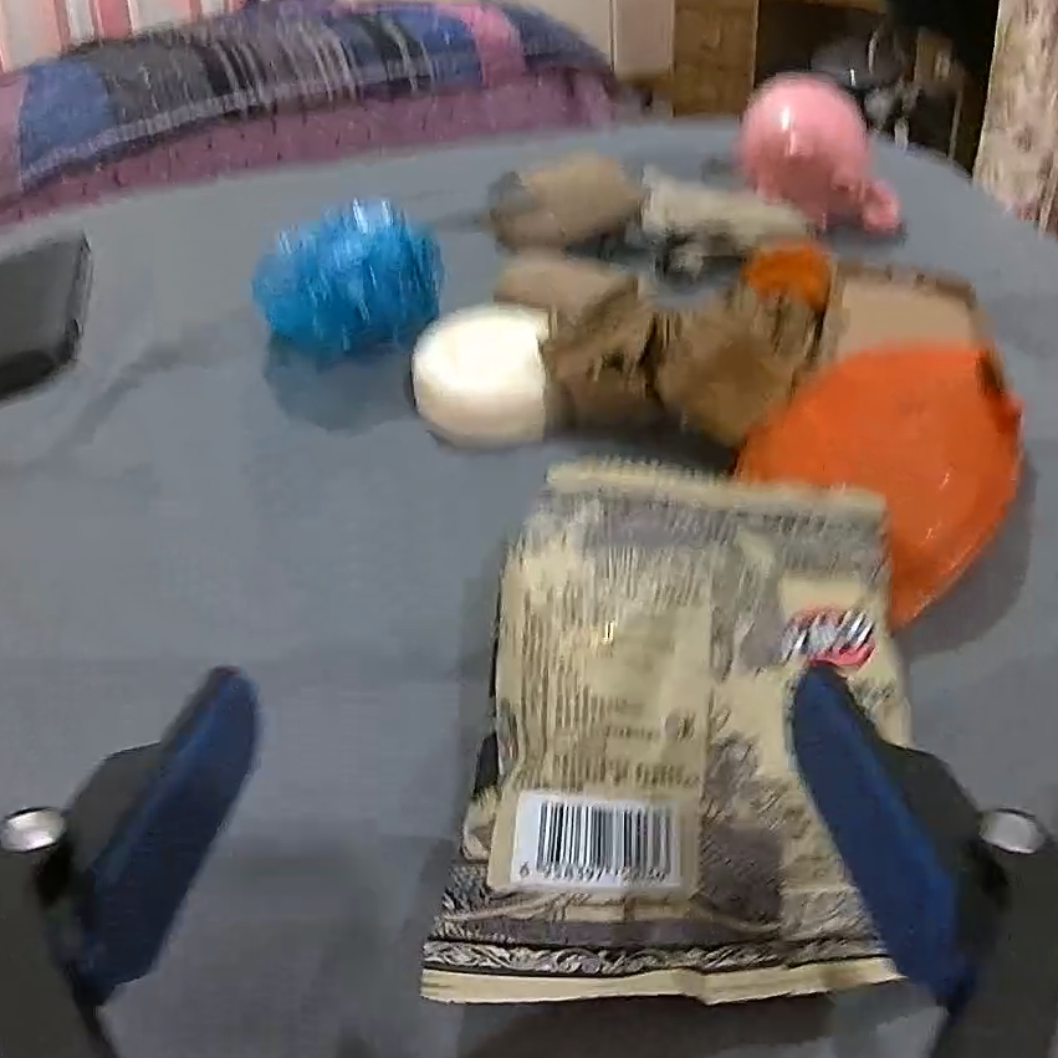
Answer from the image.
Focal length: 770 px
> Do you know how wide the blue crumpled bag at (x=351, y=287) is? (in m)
roughly 0.075 meters
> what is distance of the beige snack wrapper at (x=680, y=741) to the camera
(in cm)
roughly 13.6 centimeters
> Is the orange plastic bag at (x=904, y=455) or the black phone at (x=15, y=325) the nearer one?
the orange plastic bag
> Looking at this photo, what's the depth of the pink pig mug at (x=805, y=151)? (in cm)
roughly 35.6 centimeters
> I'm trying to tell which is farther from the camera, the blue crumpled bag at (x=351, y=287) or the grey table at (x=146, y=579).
the blue crumpled bag
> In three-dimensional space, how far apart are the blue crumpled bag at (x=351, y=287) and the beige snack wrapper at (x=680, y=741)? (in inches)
roughly 7.8 inches
